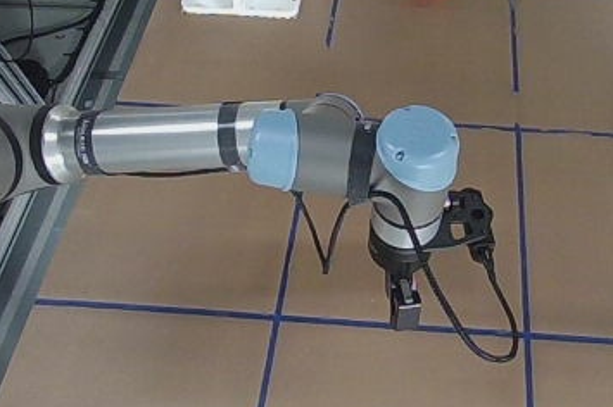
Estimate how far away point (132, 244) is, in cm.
109.8
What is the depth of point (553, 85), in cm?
130.3
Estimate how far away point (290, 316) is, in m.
1.027
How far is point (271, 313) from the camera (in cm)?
102.8
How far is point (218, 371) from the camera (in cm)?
97.5
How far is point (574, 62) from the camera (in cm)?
134.2
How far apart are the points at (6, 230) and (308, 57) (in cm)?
122.3
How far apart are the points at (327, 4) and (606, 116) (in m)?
0.653
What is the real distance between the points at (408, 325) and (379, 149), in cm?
26.4
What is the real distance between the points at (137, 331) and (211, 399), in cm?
16.7
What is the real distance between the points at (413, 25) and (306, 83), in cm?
27.8
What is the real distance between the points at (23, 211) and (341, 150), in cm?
178.0
